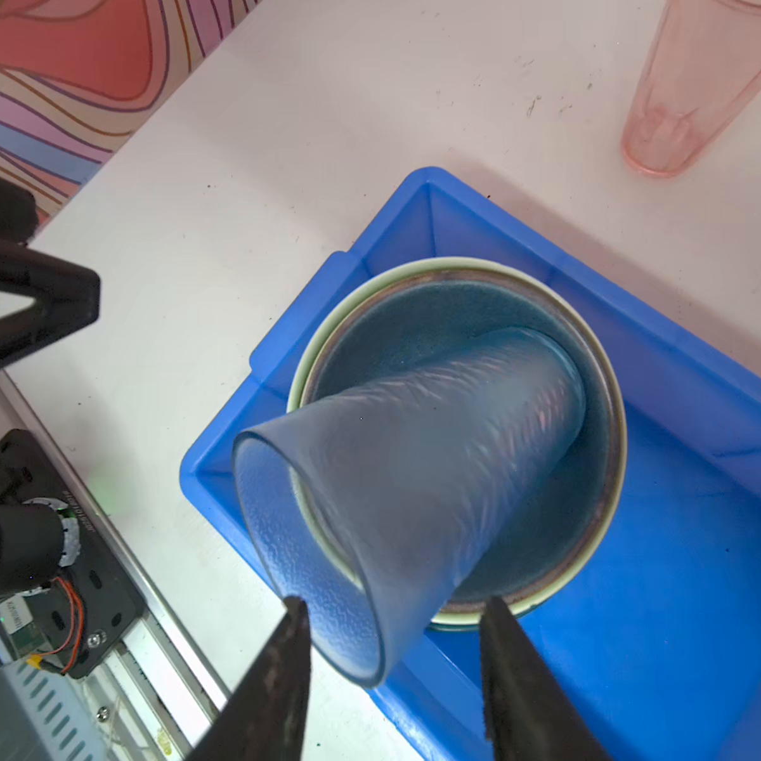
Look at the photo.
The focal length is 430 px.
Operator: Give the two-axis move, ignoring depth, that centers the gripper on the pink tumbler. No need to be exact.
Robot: Right by 0.18 m; up by 0.14 m
